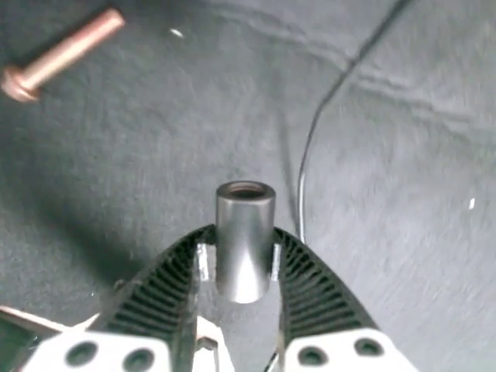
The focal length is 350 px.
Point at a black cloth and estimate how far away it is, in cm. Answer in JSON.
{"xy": [419, 155], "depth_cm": 23.6}
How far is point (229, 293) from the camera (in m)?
0.114
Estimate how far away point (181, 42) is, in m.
0.208
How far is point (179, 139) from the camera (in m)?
0.228
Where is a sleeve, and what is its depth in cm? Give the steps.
Pixel: (245, 243)
Edge pixels: (245, 180), (245, 303)
Span in pixels = 303 - 180 = 123 px
Actual span ≈ 4.0 cm
Depth = focal length × actual span / span in pixels = 350 × 4.0 / 123 = 11.4 cm
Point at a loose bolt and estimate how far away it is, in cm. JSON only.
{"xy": [60, 52], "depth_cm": 20.9}
